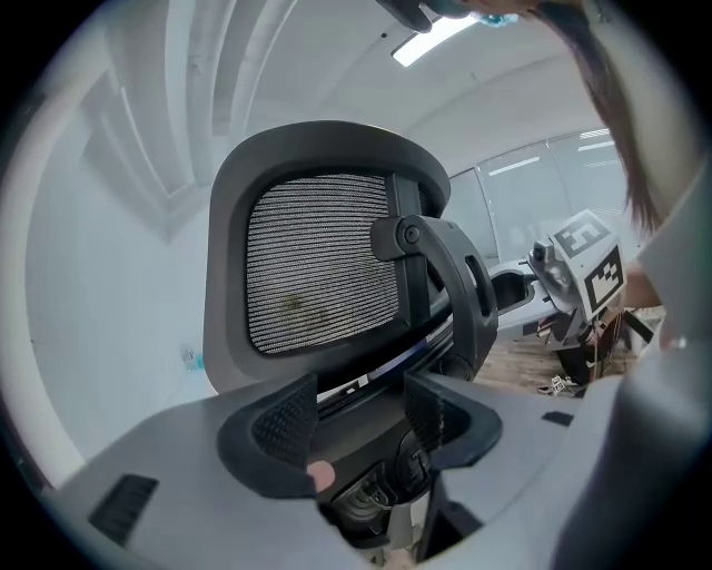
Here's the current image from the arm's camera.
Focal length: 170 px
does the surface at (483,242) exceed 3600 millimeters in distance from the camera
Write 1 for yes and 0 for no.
0
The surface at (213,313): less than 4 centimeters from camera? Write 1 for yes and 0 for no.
0
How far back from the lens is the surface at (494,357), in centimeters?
137.5 centimeters
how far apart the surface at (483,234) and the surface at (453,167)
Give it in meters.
1.056 meters
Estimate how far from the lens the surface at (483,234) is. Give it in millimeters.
2007 millimeters
